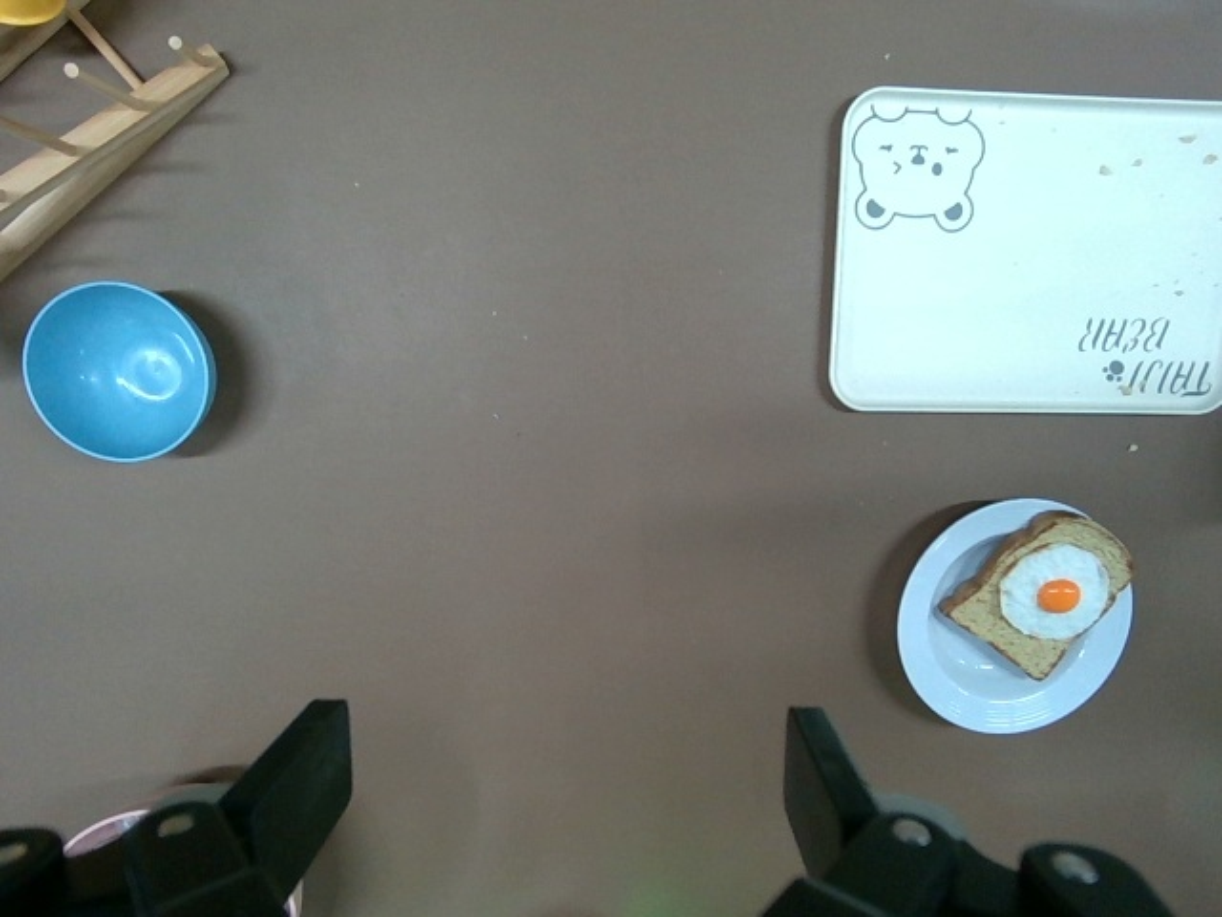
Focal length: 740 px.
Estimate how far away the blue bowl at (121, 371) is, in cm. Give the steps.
Actual size ≈ 13.3 cm
Edge pixels: (55, 433), (178, 310)
Size in the image = √((178 − 55)² + (433 − 310)²) = 174 px
Distance from the camera = focal length × actual size ÷ size in the image = 740 × 13.3 ÷ 174 = 56.6 cm
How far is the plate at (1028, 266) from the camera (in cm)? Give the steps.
Actual size ≈ 27.1 cm
Edge pixels: (1025, 412), (1028, 93)
Size in the image = √((1028 − 1025)² + (412 − 93)²) = 319 px
Distance from the camera = focal length × actual size ÷ size in the image = 740 × 27.1 ÷ 319 = 62.9 cm
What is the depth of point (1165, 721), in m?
0.72
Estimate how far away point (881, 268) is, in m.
0.63
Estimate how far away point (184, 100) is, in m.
0.56
